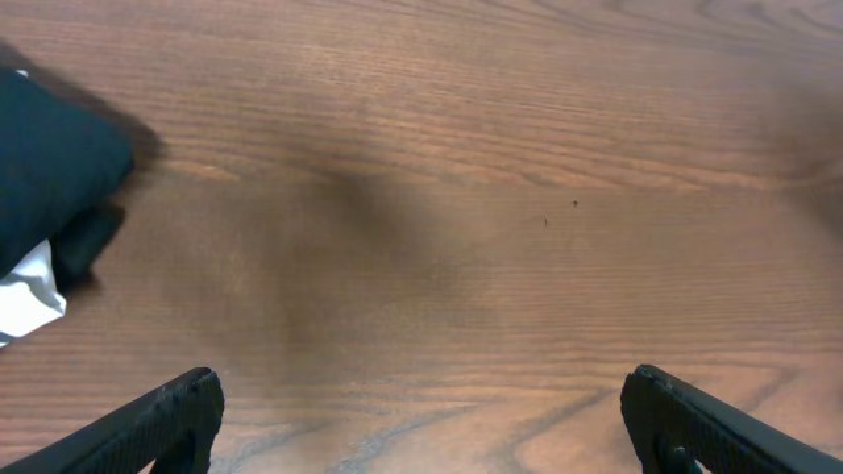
Must the jaws be moved left so they line up with the fabric at (33, 304)?
A. Yes
B. No
A
Would a 2 inches advance of the TCP along its approach vector fall short of the fabric at (33, 304)?
A. Yes
B. No
A
